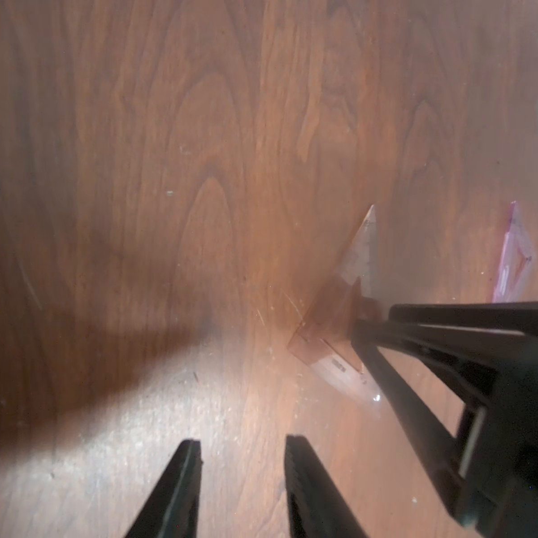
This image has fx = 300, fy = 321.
<question>Say how far the tool tip is from the pink triangular ruler at (x=515, y=261).</question>
<answer>Approximately 10.7 inches</answer>
